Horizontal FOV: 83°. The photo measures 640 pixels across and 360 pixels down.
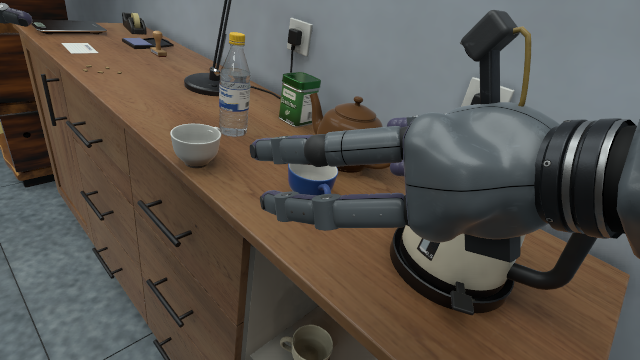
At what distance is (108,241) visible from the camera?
1.273m

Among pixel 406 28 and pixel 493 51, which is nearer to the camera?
pixel 493 51

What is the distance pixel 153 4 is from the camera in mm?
1540

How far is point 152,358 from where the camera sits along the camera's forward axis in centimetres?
119.1

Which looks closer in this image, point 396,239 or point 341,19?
point 396,239

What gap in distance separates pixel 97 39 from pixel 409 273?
1382 mm

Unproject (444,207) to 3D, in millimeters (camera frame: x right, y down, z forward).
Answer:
(68, 15, 198)

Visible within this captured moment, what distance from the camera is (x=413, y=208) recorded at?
21.7 centimetres

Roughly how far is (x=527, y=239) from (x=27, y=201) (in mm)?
2061

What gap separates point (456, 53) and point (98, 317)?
4.590ft

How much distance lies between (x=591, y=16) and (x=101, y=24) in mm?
1675

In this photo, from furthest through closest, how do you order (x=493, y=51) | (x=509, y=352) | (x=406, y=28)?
(x=406, y=28), (x=509, y=352), (x=493, y=51)

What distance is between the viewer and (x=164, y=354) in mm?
1007

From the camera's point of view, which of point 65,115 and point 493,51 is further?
point 65,115

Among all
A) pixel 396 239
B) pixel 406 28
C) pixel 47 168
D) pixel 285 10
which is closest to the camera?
pixel 396 239

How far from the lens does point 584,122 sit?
0.182m

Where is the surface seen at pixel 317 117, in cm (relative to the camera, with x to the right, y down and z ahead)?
(-0.6, -13.9, 81.0)

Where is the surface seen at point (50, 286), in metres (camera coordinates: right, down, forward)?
(-1.003, 0.396, 1.358)

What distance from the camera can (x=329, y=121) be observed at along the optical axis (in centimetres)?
72.2

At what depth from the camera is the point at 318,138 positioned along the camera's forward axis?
0.787 ft

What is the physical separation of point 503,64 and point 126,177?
90.3 cm

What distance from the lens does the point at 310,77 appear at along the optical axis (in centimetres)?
91.8

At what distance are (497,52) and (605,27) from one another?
1.688 ft
